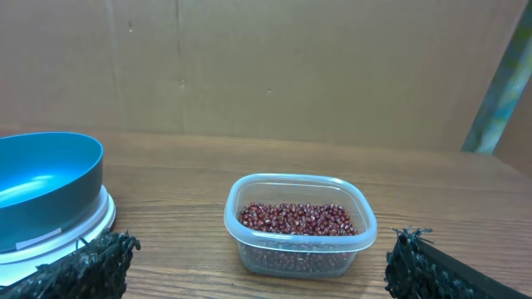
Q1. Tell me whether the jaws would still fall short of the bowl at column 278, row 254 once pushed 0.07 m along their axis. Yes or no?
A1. yes

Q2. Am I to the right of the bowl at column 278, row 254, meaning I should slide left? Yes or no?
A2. no

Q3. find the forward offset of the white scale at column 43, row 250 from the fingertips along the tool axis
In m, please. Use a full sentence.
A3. In the gripper's forward direction, the gap from the tips to the white scale measures 0.124 m.

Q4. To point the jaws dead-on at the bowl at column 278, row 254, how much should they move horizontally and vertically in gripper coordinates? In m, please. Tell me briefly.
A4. You'd move 0.013 m to the right and 0.134 m down.

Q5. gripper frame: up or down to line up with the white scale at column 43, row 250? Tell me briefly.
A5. The gripper should go down.

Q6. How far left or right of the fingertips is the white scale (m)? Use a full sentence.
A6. The lateral offset of the white scale from the gripper fingertips is 0.218 m to the left.

